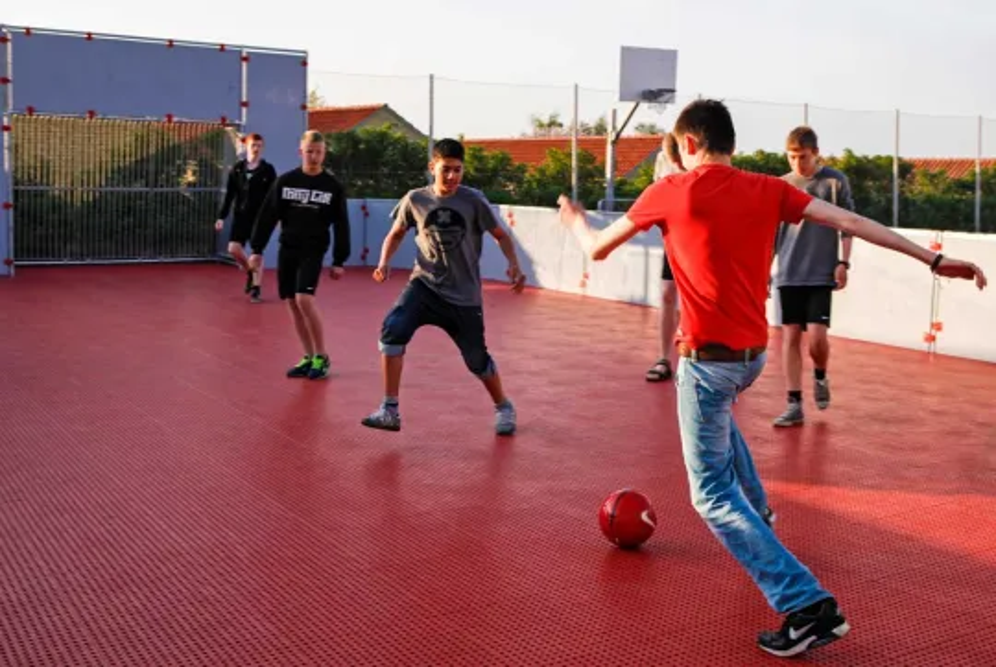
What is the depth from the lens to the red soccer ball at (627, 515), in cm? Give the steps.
Opposite edges: (627, 489), (627, 549)
Actual span across the view ≈ 25.9 cm
Apparent span = 549 - 489 = 60 px
Focal length ≈ 1260 px
Depth = focal length * actual span / apparent span = 1260 * 25.9 / 60 = 543.9 cm
